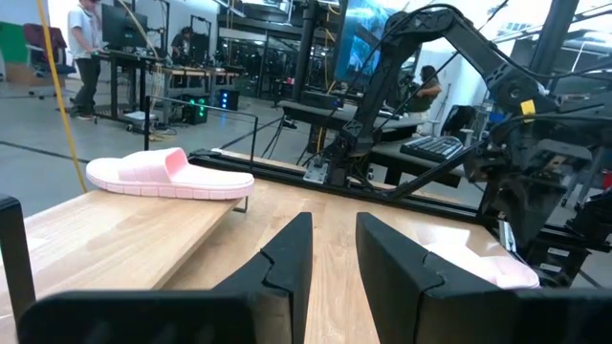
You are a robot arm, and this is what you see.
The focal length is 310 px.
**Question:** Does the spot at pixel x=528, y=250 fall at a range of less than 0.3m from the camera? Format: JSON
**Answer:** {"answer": false}

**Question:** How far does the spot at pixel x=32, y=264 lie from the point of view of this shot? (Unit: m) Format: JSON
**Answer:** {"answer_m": 0.291}

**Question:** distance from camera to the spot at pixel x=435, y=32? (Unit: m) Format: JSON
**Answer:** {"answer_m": 0.555}

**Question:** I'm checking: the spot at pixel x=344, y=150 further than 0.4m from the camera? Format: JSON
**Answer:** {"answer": true}

